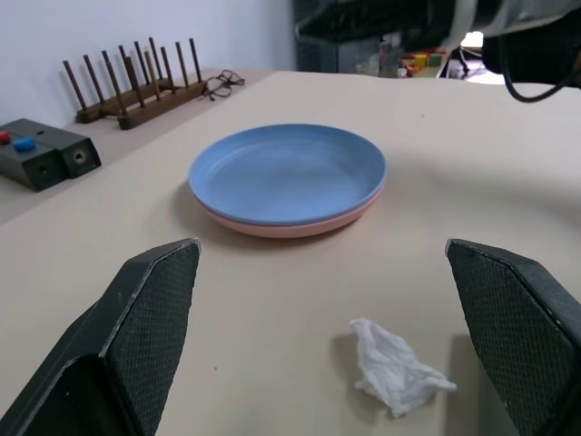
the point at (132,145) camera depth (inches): 20
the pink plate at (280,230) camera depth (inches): 11
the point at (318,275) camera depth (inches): 11
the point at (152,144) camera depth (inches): 20
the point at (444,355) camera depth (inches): 8
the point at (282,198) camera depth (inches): 14
